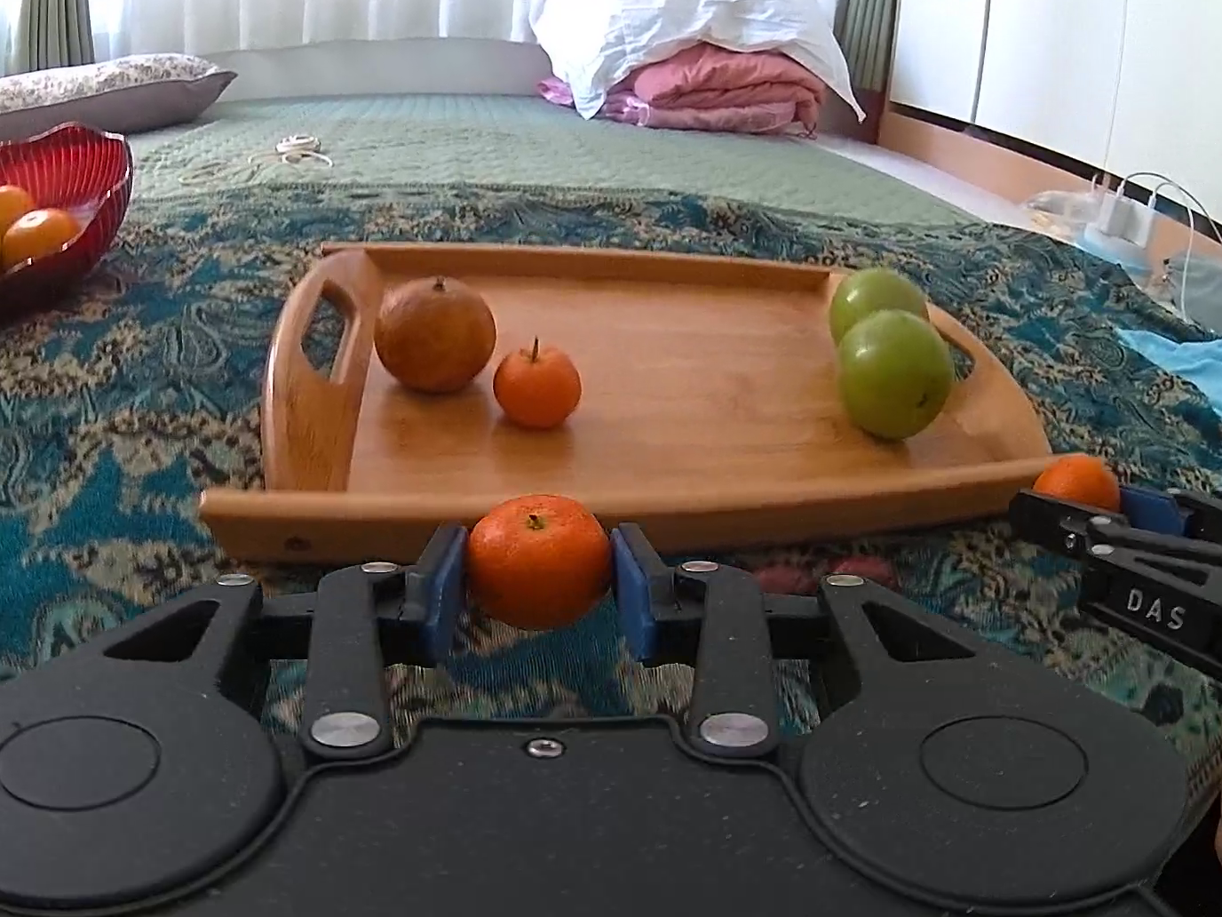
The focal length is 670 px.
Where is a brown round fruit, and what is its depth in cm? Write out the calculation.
Pixel: (434, 335)
Edge pixels: (375, 327), (496, 343)
Apparent size = √((496 - 375)² + (343 - 327)²) = 122 px
True size ≈ 5.1 cm
Depth = focal length · true size / apparent size = 670 · 5.1 / 122 = 28.0 cm
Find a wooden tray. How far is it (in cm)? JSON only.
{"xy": [690, 386], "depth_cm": 31.5}
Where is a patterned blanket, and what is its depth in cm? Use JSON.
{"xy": [41, 440], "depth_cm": 23.7}
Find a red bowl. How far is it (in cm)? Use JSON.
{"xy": [63, 173], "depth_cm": 44.3}
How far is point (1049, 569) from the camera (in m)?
0.212
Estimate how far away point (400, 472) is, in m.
0.242
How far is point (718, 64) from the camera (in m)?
1.293
